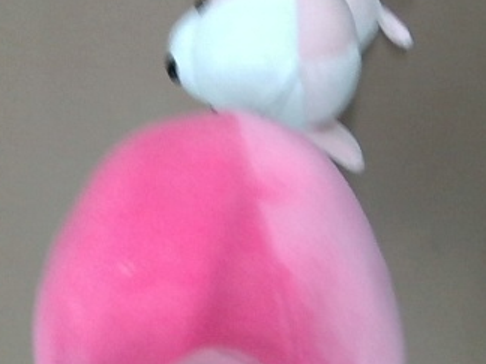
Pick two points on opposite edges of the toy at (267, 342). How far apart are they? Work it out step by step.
Physical size ~ 11.4 cm
Edge pixels: (33, 342), (402, 342)
Size in the image = 402 - 33 = 369 px
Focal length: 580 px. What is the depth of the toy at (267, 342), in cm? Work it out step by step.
Depth = focal length * physical size / size in the image = 580 * 11.4 / 369 = 17.9 cm
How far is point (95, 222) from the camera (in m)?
0.177
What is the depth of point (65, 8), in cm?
45.6
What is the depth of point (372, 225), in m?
0.537
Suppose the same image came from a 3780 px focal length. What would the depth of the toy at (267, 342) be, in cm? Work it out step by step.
Depth = focal length * physical size / size in the image = 3780 * 11.4 / 369 = 116.8 cm
